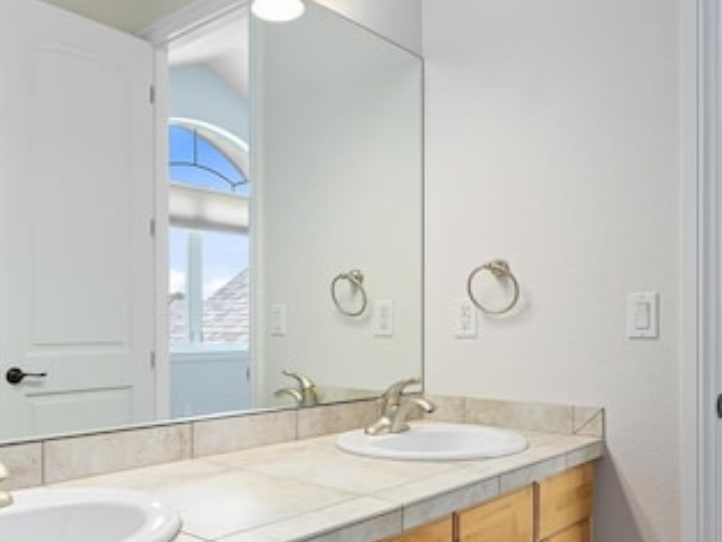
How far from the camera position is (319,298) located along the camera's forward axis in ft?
6.83

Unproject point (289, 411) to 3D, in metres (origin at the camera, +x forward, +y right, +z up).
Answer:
(1.85, -0.19, -0.37)

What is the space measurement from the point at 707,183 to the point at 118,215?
1.34m

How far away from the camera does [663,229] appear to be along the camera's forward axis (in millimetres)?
1809

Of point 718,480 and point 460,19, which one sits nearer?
point 718,480

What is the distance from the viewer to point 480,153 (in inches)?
84.6

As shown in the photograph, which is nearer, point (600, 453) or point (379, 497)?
point (379, 497)

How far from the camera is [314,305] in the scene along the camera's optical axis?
2.06 meters

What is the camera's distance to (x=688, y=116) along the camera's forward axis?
1.78 metres

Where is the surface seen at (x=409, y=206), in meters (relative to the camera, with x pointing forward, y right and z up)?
(2.26, 0.14, 0.19)

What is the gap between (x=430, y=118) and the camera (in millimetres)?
2274

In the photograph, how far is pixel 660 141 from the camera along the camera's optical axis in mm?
1832

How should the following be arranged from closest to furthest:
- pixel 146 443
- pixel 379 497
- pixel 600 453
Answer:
pixel 379 497 < pixel 146 443 < pixel 600 453

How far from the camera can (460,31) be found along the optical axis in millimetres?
2239

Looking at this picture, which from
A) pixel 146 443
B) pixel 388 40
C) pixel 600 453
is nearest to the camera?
pixel 146 443

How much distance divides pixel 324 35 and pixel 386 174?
0.44 metres

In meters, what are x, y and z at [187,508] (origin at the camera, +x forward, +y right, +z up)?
(1.14, -0.28, -0.39)

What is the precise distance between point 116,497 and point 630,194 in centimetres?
141

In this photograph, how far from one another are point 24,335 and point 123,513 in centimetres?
45

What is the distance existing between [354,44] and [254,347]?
3.10ft

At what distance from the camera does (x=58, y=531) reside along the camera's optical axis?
3.60 feet

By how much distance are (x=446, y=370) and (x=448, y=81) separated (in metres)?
0.87

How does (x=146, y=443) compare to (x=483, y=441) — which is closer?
(x=146, y=443)
